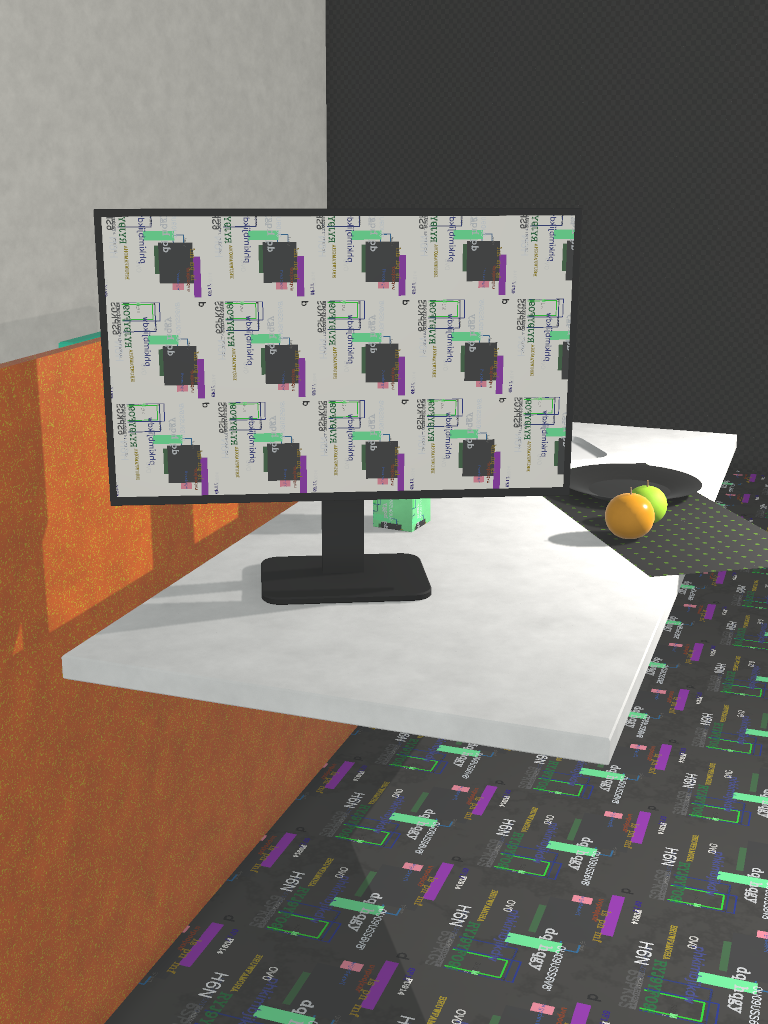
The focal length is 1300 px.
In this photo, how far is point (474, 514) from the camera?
2038 millimetres

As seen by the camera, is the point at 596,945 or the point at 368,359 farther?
the point at 596,945

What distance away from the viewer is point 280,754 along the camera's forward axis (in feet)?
8.16

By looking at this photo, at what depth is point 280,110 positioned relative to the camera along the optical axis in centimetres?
542.2

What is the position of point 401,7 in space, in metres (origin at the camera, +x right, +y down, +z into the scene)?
(0.073, -2.096, 5.394)

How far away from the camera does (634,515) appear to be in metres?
1.88

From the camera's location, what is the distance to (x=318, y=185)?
18.813 feet

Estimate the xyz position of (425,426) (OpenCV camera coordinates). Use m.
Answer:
(0.054, -0.111, 1.680)

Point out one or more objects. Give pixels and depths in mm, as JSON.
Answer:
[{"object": "plate", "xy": [631, 476], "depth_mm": 2237}]

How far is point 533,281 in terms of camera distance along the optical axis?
1.64m

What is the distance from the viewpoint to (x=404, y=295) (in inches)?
64.17

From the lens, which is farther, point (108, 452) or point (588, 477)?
point (588, 477)

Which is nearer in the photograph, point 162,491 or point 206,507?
point 162,491

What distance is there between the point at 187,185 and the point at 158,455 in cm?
357.5

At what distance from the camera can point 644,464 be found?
7.704ft

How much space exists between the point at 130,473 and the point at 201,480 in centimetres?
9.0

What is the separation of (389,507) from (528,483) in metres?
0.30

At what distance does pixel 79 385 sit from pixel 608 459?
103.2cm
